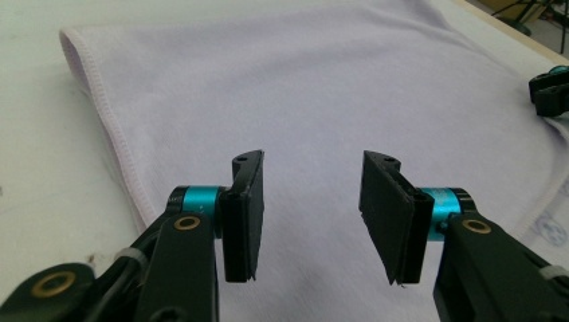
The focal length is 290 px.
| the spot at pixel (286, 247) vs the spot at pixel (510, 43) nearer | the spot at pixel (286, 247) |
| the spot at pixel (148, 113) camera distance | 0.18 meters |
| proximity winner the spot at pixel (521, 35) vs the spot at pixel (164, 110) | the spot at pixel (164, 110) |
